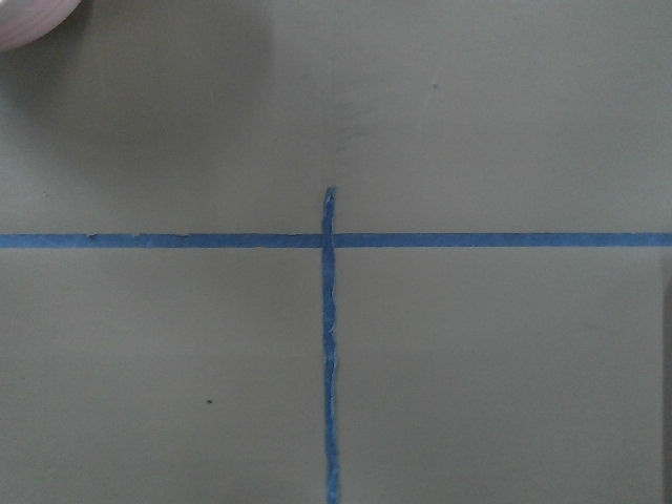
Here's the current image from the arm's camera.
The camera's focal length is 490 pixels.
Input: Of the point at (633,156) and the point at (26,41), which is a longer way from the camera?
Output: The point at (633,156).
Input: Roughly how far is the point at (53,188) from the point at (320,435) in the actual scene?
Output: 0.254 m.
Input: What is the Euclidean distance between the point at (208,270) and the point at (284,434)?
Output: 0.127 m.
